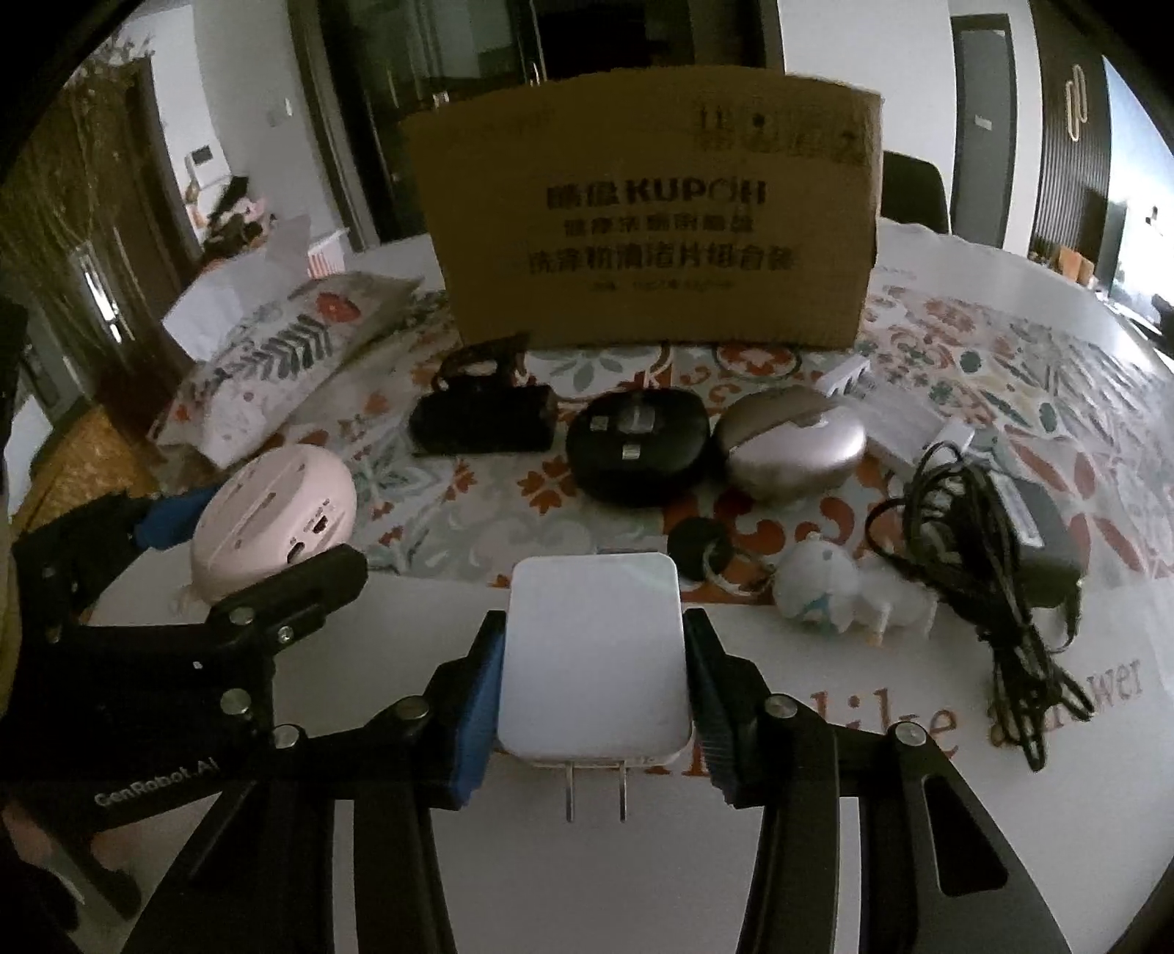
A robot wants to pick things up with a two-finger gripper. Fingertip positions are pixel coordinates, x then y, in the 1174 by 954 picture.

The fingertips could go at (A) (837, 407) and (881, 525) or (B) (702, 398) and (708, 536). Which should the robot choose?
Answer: B

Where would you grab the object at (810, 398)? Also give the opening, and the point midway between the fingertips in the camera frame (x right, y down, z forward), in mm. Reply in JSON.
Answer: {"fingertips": [[711, 405], [725, 525]], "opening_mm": 66, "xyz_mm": [48, -18, 169]}

